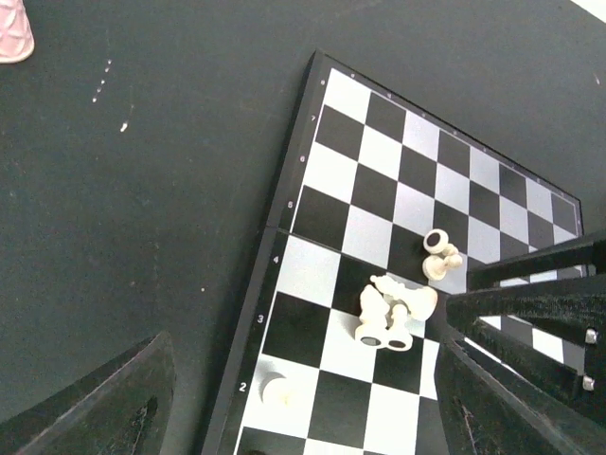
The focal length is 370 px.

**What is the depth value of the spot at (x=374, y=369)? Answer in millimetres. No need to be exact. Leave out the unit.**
198

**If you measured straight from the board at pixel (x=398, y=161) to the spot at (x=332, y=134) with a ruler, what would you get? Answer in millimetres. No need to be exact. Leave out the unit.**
51

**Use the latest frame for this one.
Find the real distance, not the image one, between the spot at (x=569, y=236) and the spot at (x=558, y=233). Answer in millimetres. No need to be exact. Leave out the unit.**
15

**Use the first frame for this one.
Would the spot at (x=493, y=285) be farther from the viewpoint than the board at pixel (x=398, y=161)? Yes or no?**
no

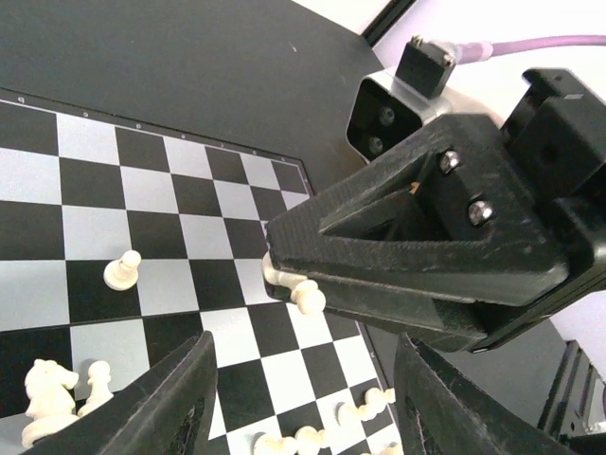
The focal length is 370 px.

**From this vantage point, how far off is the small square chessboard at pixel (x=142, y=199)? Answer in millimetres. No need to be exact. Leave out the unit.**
220

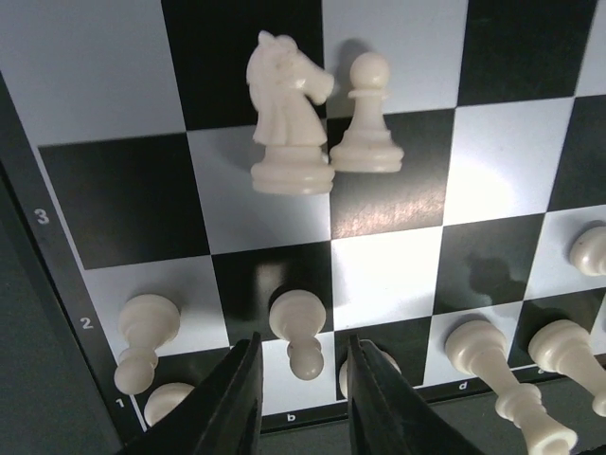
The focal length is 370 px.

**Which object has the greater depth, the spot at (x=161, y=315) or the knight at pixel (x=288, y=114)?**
spot at (x=161, y=315)

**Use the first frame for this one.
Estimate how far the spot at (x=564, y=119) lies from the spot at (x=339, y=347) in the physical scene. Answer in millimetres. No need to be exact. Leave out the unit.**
392

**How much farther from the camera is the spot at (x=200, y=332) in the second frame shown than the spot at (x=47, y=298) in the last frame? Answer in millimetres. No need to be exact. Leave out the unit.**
105

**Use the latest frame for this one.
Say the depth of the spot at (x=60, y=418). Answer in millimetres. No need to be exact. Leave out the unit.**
133

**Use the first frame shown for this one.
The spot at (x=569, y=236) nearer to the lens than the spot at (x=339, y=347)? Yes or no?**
no

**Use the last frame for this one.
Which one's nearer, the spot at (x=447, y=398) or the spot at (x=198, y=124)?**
spot at (x=198, y=124)

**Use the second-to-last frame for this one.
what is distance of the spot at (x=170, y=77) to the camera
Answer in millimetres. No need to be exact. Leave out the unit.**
318

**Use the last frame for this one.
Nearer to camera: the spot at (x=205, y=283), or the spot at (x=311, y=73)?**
spot at (x=311, y=73)

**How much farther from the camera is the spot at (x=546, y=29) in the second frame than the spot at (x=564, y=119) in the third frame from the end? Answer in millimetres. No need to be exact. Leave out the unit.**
214

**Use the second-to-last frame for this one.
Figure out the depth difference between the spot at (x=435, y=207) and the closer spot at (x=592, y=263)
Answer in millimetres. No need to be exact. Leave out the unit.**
39

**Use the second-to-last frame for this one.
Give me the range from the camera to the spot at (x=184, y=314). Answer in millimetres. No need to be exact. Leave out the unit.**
200

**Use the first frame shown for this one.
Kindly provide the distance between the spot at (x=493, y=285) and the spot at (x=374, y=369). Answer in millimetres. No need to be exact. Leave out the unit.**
83

